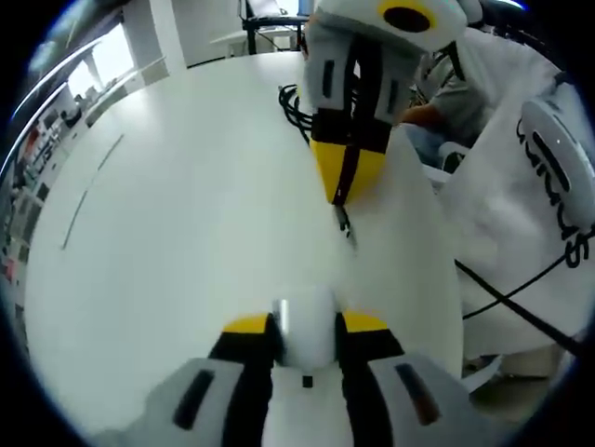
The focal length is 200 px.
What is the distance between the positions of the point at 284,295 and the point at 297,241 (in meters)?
0.058

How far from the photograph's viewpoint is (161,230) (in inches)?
6.31

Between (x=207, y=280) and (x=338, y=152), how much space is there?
0.136 m

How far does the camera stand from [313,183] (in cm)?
18.2

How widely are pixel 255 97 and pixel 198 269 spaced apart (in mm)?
285

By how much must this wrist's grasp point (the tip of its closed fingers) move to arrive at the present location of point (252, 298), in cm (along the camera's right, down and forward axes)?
(-3.3, 0.6, 0.9)

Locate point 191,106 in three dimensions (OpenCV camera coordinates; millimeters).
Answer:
(-212, -222, 286)

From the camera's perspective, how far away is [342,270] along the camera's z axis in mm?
142

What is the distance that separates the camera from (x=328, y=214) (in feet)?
0.543

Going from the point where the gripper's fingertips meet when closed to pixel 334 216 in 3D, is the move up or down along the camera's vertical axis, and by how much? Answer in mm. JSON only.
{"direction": "up", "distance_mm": 55}

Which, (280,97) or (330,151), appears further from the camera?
(280,97)

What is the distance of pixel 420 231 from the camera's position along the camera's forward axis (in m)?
0.156

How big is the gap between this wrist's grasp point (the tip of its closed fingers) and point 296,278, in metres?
0.018

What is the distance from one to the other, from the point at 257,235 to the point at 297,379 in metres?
0.116

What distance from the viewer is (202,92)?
1.045 feet

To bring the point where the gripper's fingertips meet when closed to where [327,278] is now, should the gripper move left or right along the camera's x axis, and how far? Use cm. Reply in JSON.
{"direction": "right", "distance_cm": 2.2}

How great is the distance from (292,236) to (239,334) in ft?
0.305

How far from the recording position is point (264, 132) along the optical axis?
0.224 metres

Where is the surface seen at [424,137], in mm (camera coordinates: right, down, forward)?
(477, -326, 597)

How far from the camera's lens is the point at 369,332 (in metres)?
0.073

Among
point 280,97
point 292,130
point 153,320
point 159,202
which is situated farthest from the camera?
point 280,97

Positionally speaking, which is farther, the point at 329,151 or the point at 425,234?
the point at 425,234

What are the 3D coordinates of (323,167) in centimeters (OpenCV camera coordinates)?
(1.5, -3.6, 12.7)

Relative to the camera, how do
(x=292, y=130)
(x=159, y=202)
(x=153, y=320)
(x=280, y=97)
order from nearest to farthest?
(x=153, y=320) < (x=159, y=202) < (x=292, y=130) < (x=280, y=97)

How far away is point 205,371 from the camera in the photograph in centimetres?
4.8

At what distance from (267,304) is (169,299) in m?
0.087
